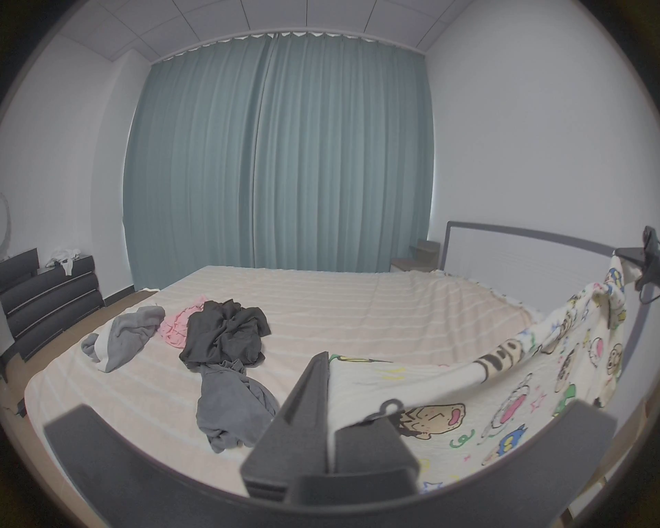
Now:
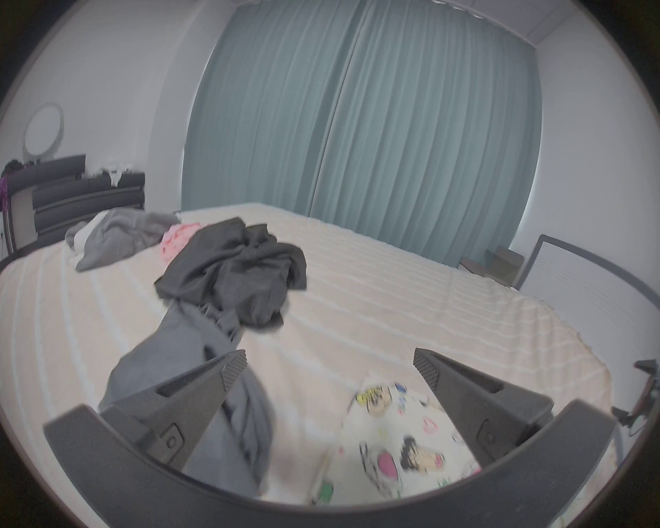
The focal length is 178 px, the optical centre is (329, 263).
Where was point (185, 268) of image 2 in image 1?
[203, 346]
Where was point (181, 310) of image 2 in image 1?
[212, 369]
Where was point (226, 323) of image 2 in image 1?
[236, 367]
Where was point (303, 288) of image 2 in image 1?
[269, 333]
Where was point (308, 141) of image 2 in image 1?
[237, 199]
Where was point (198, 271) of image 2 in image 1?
[211, 345]
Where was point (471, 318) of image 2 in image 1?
[389, 313]
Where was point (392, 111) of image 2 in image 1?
[301, 157]
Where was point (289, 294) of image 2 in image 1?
[262, 339]
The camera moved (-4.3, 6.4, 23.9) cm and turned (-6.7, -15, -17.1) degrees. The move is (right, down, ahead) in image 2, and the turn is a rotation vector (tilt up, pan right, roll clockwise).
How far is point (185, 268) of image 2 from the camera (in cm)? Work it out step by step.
Match in image 1: (203, 346)
Lens distortion: too large to triangulate
Depth ~ 20.6 cm
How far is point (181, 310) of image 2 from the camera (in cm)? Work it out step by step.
Match in image 1: (212, 369)
Lens distortion: too large to triangulate
Depth ~ 18.0 cm
